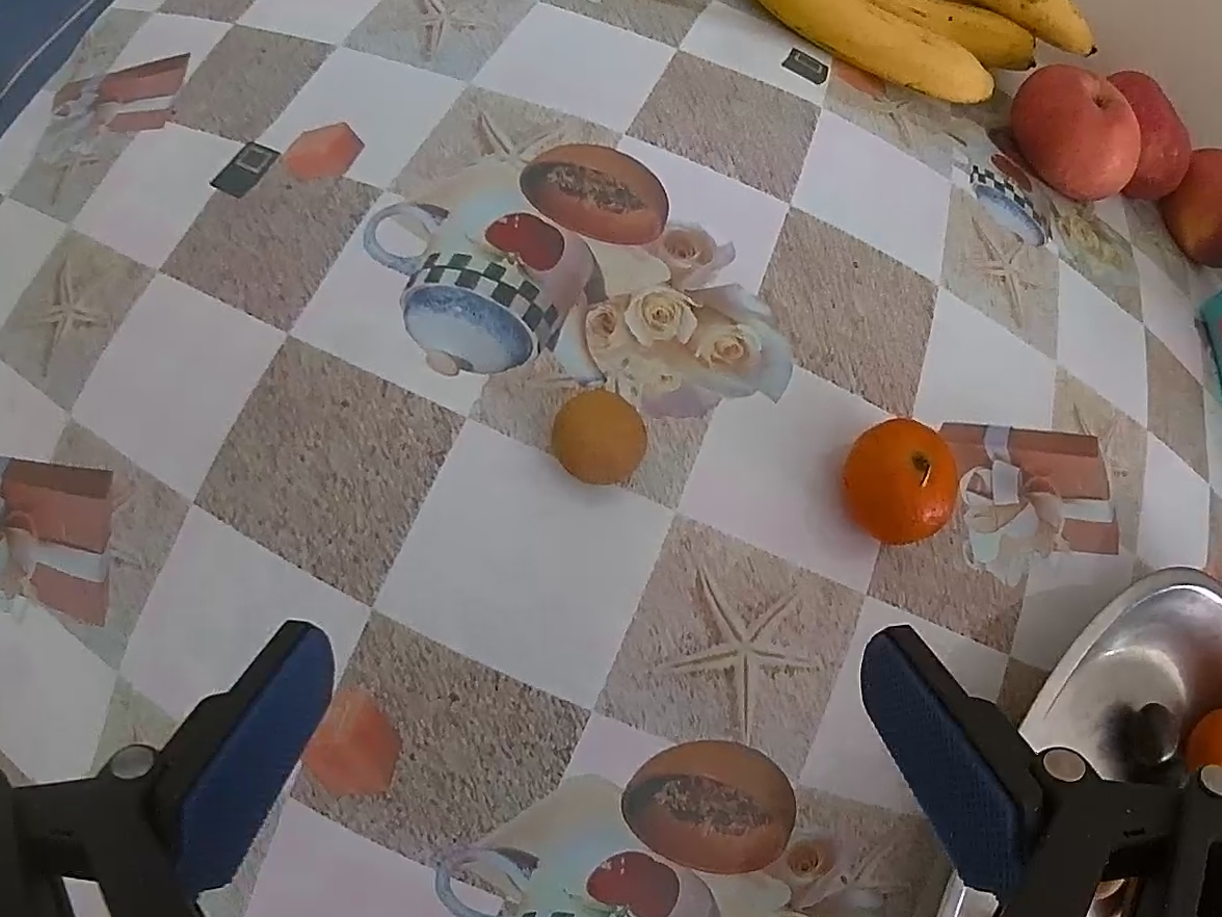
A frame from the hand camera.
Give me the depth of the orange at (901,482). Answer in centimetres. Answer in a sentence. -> The picture puts the orange at (901,482) at a depth of 16 cm.
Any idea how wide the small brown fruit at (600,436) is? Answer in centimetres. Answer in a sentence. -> The true width of the small brown fruit at (600,436) is 3 cm.
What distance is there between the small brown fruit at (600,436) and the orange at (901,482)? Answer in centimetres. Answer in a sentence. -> The 3D distance between the small brown fruit at (600,436) and the orange at (901,482) comes to 9 cm.
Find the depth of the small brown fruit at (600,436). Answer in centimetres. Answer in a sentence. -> In camera coordinates, the small brown fruit at (600,436) has a depth of 17 cm.
